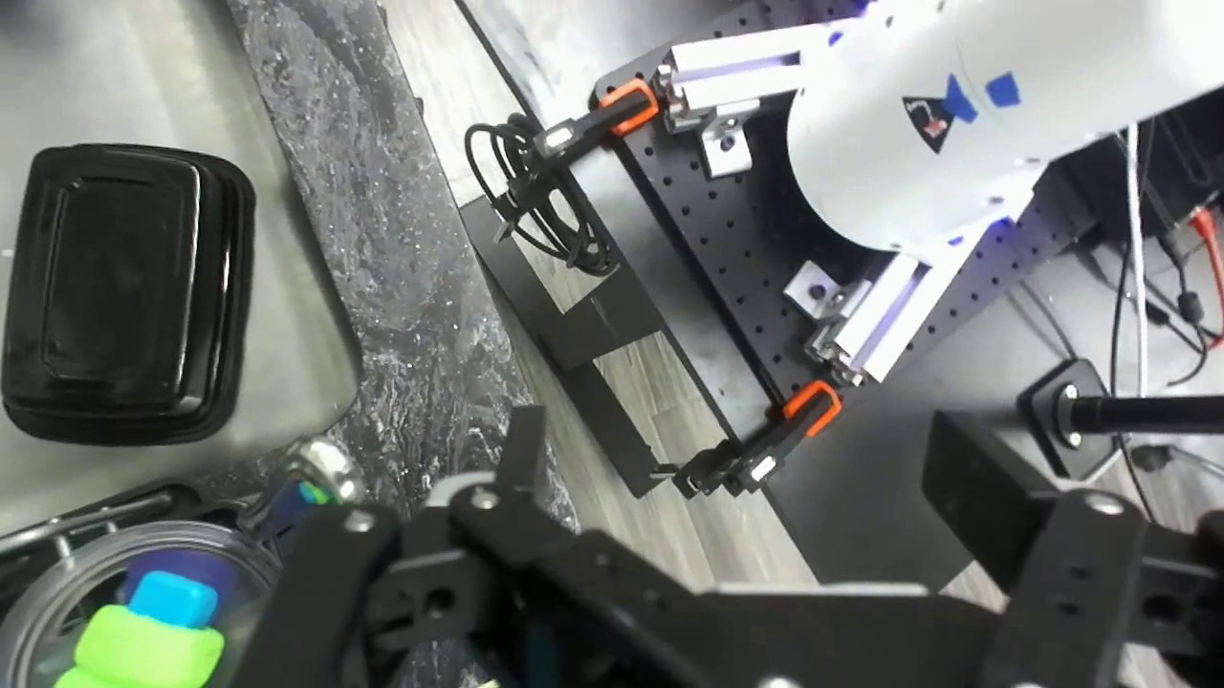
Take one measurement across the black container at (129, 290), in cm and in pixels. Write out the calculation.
Actual size ~ 21.8 cm
Opposite edges: (111, 444), (146, 147)
Size in pixels = sqrt((146 - 111)**2 + (444 - 147)**2) = 299 px
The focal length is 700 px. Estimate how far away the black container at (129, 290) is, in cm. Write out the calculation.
Distance from the camera = focal length * actual size / size in pixels = 700 * 21.8 / 299 = 51.0 cm
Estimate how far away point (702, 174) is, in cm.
49.1
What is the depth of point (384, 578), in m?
0.101
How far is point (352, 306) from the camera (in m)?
0.431
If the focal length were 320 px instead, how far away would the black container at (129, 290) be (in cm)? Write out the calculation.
Distance from the camera = focal length * actual size / size in pixels = 320 * 21.8 / 299 = 23.3 cm
